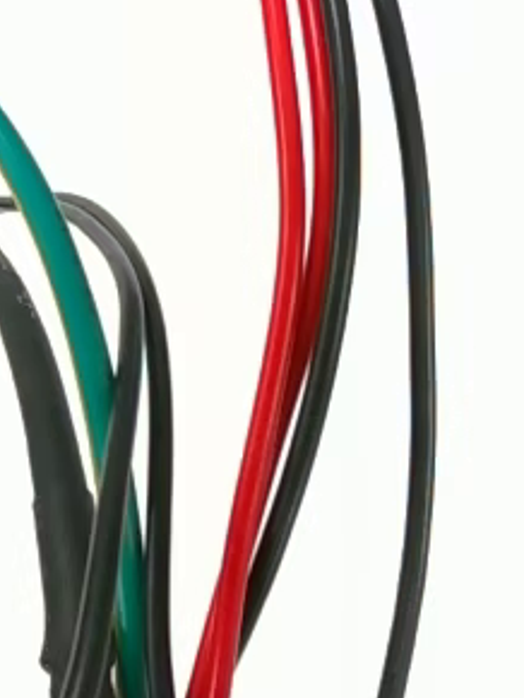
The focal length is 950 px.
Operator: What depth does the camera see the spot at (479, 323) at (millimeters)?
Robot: That's 356mm.
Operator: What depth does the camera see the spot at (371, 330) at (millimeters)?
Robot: That's 347mm.
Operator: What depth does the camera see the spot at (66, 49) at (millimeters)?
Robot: That's 377mm.
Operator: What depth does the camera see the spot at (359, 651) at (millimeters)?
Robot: That's 297mm.
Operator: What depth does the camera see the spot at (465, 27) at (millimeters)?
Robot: That's 415mm.
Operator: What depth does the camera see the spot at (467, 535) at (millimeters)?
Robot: That's 320mm.
